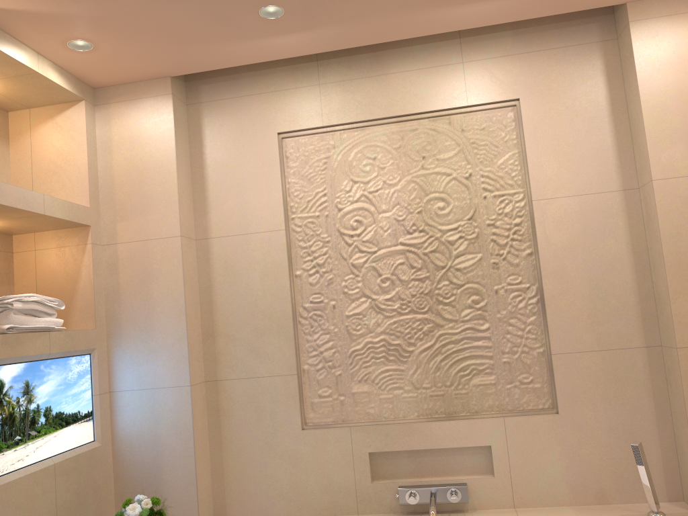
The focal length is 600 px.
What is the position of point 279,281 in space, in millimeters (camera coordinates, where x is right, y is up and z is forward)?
(-285, -106, 2643)

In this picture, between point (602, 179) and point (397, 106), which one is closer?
point (602, 179)

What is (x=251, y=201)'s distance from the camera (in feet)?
8.85

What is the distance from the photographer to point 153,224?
260 centimetres

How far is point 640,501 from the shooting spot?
2.33 m

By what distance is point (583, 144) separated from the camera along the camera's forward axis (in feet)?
8.14

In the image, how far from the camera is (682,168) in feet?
7.45

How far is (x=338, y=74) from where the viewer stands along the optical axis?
106 inches

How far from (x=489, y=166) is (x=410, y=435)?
1194 millimetres

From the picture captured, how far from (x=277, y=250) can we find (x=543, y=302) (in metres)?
1.16

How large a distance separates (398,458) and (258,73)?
183 cm

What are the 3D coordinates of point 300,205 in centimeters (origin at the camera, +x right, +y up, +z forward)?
(-20, 24, 269)

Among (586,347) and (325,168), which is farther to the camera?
(325,168)

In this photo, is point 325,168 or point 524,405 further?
point 325,168

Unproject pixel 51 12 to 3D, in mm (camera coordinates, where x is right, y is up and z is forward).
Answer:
(-1009, 847, 2055)

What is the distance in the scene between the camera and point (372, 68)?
266 centimetres

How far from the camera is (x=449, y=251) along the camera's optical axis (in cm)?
256

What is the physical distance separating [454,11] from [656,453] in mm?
1895

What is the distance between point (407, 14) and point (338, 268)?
1075 millimetres

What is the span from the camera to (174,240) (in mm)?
2580

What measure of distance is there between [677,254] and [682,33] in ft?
2.83
